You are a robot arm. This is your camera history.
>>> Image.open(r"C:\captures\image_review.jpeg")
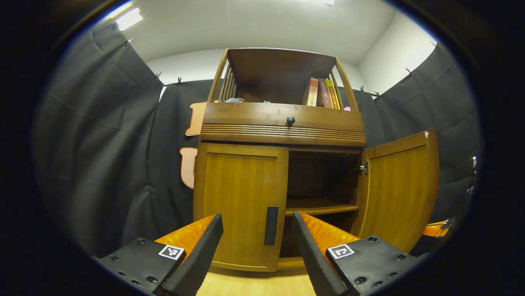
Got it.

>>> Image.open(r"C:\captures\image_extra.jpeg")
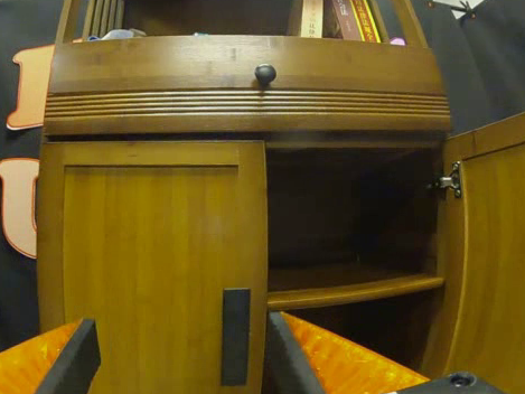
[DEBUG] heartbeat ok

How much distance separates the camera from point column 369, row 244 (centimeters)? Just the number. 75.7
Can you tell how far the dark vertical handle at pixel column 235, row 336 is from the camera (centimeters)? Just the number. 38.9
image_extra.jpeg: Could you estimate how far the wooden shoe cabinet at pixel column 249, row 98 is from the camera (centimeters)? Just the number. 44.1
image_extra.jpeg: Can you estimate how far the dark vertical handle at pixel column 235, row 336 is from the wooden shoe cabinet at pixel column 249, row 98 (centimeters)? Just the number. 33.1
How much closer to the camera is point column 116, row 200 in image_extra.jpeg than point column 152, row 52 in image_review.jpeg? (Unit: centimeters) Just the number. 136.9
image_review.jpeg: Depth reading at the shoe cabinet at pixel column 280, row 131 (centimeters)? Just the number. 46.2
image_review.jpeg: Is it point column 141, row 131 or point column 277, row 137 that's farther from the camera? point column 141, row 131
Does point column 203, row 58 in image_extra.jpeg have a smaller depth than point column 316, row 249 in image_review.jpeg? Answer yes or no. No.
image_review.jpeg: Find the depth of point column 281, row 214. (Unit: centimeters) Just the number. 40.1
